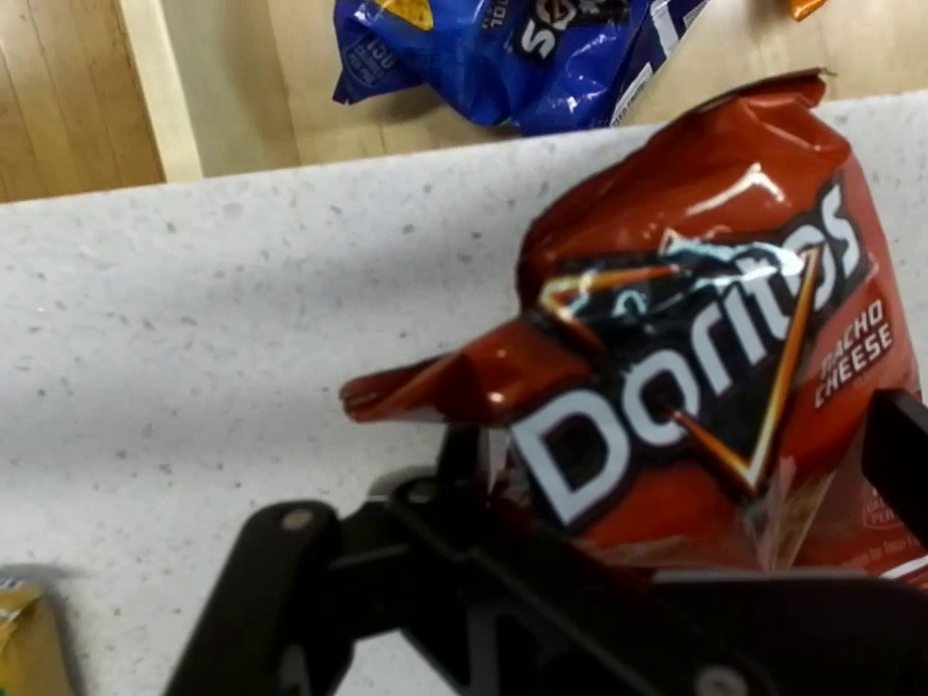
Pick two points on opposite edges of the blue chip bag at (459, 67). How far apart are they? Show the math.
Physical size ≈ 12.1 cm
Edges: (342, 67), (657, 67)
Apparent size = 657 − 342 = 315 px
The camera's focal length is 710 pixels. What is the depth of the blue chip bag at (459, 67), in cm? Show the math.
Distance = focal length × physical size / apparent size = 710 × 12.1 / 315 = 27.3 cm
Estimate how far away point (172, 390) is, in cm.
18.6
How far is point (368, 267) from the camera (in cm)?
17.5
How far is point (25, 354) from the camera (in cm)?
18.4
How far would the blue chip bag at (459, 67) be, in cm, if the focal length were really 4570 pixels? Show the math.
Distance = focal length × physical size / apparent size = 4570 × 12.1 / 315 = 175.5 cm
